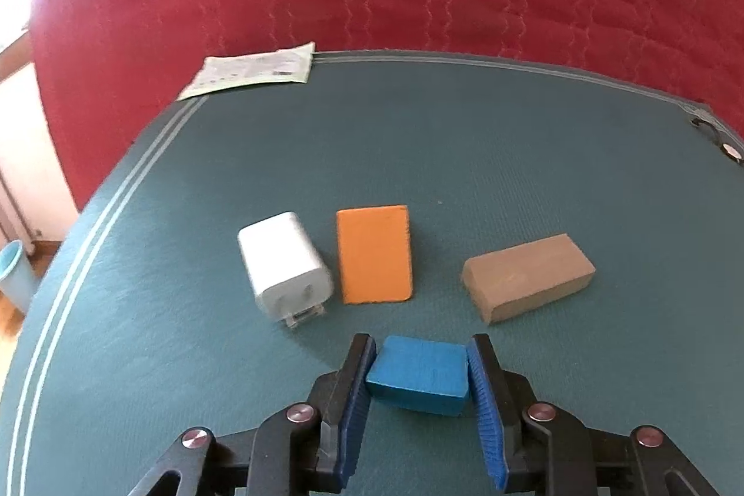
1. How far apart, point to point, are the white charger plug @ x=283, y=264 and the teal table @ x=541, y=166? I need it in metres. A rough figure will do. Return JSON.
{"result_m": 0.18}
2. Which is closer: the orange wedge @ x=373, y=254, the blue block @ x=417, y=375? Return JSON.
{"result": "blue block"}
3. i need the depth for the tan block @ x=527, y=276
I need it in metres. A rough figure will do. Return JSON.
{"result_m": 0.15}
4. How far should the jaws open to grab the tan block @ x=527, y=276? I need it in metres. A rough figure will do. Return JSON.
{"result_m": 0.03}
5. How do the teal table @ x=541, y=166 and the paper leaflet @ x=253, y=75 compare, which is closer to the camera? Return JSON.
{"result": "teal table"}
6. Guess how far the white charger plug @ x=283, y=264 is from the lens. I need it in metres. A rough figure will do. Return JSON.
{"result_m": 0.14}
